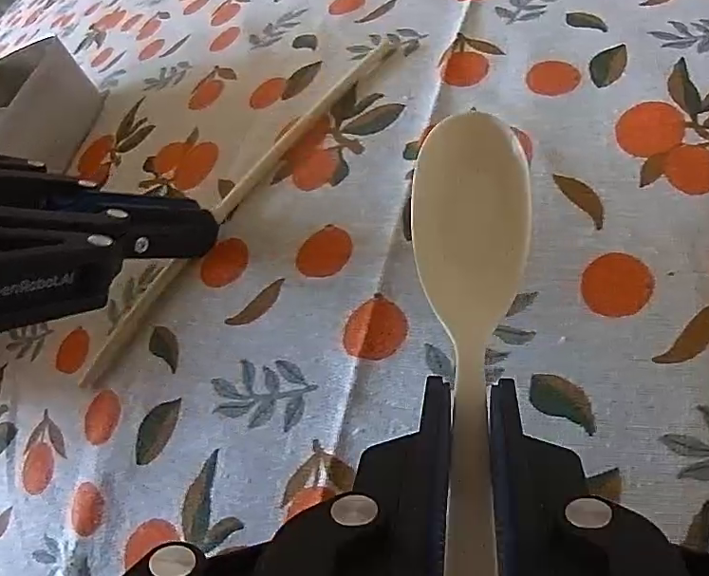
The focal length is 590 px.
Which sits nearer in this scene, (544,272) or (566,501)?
(566,501)

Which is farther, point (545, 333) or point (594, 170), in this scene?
point (594, 170)

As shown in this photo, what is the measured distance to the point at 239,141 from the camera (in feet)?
0.83

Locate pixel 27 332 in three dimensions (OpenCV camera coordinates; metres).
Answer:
(-0.158, 0.023, 0.247)

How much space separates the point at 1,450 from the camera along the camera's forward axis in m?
0.22

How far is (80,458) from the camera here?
197 millimetres

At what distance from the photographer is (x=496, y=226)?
146 mm

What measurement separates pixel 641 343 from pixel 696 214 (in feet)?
0.15

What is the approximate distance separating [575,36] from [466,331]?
15.0cm

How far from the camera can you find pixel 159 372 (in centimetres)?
20.2

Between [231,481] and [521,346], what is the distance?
9.6 centimetres

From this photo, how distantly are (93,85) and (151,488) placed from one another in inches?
10.05

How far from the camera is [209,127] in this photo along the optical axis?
0.881ft

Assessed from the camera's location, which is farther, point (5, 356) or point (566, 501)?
point (5, 356)

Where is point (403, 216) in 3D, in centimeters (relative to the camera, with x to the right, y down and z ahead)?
(1.6, -2.4, 19.4)

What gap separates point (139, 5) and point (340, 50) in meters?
0.25

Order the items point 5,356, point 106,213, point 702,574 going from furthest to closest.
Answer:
point 5,356, point 106,213, point 702,574

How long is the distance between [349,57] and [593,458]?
0.20 metres

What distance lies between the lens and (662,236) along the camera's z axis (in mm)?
156

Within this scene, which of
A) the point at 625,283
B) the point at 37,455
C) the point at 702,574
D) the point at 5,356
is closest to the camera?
the point at 702,574

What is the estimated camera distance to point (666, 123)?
6.86 inches

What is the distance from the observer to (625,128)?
0.18 metres

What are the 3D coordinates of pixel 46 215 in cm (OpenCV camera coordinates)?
(-8.8, -1.9, 14.9)
